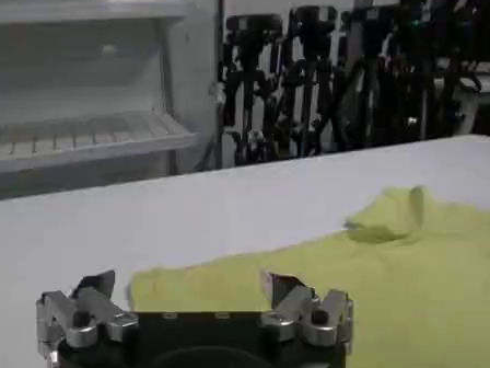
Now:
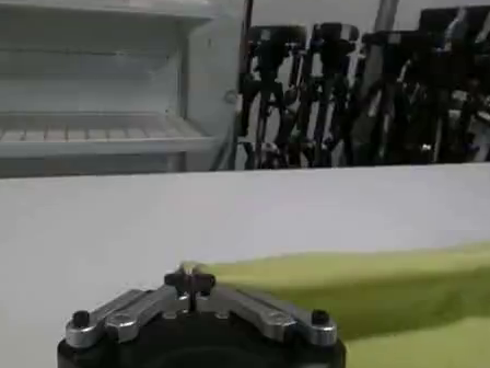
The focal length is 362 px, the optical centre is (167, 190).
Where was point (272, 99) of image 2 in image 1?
[256, 87]
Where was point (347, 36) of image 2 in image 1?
[325, 17]
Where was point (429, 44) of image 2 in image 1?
[407, 17]
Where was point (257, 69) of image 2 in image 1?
[238, 59]
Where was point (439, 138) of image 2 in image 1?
[425, 110]
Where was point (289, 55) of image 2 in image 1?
[268, 42]
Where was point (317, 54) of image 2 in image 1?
[297, 37]
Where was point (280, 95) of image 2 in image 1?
[263, 83]
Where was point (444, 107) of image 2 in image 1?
[429, 77]
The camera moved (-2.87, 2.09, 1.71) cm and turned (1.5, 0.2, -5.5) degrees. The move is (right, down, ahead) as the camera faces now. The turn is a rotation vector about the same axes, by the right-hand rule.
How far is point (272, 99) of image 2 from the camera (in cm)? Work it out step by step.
Same point in image 1: (256, 87)
Lens distortion: small
With the camera's turn undone = (256, 87) rotated by (-1.5, -0.2, 5.5) degrees = (263, 106)
Disparity in x = 263 - 272 = -9 px, too small to triangulate
Depth ≈ 117.1 cm
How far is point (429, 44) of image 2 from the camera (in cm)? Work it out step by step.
Same point in image 1: (407, 17)
Lens distortion: small
With the camera's turn undone = (407, 17) rotated by (-1.5, -0.2, 5.5) degrees = (417, 52)
Disparity in x = 417 - 429 = -12 px
Pixels from centre = 417 - 167 = 250 px
Depth = (focal length · move right - pixels from centre · move ahead) / disparity = (362 · (-2.87) - 250 · 1.71) / (-12) = (-1038.94 - 427.5) / (-12) = -1466.44 / (-12) = 122.2 cm
